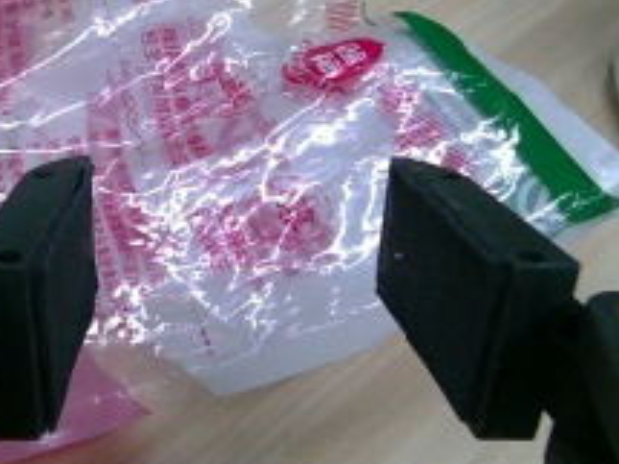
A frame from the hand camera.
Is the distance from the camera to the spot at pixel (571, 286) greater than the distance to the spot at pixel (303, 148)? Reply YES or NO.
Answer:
NO.
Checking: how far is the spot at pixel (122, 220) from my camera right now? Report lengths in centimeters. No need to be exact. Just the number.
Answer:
15
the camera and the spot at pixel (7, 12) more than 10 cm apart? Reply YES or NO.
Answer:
YES.
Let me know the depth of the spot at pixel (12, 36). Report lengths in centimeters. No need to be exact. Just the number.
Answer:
16
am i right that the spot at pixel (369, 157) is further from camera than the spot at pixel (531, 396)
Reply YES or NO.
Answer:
YES.
